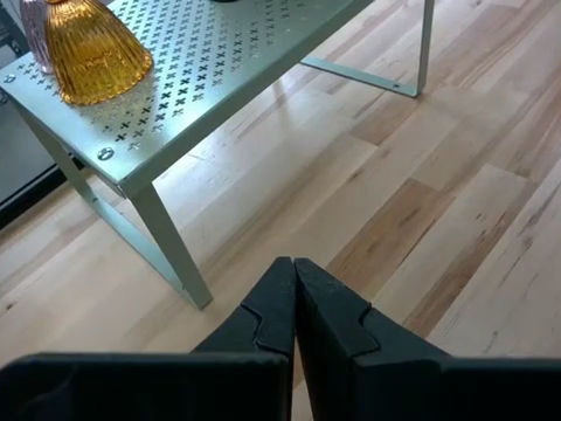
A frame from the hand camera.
What's the front-to-back distance from pixel (154, 77) to pixel (538, 76), relative to the camera? 162 millimetres
If you measured straight from pixel (154, 77) to pixel (172, 207) with a ruler, what would you get? 165 millimetres
Range to pixel (172, 207)? 385 millimetres
How far back from the lens is pixel (464, 136)? 375 millimetres
How far off is pixel (105, 309) from whoever took this picture? 323 millimetres
What's the depth to pixel (466, 225)? 314 millimetres
What distance is pixel (9, 96) from the camera at? 285 millimetres
